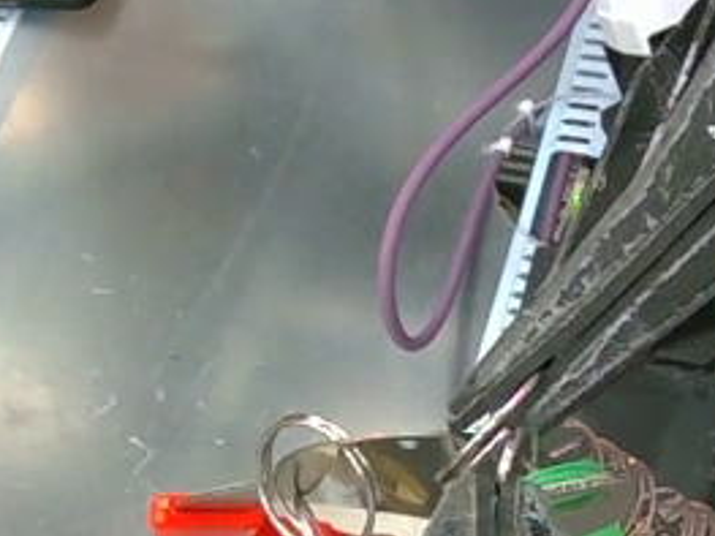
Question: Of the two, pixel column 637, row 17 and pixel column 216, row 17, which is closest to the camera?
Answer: Pixel column 637, row 17.

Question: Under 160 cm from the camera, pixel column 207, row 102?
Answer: Yes.

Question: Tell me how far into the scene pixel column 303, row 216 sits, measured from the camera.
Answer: 65.6 cm.

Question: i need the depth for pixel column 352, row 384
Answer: 60.4 cm.

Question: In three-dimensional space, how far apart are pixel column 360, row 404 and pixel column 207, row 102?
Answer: 21.5 cm.

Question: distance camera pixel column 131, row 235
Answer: 67.6 cm.

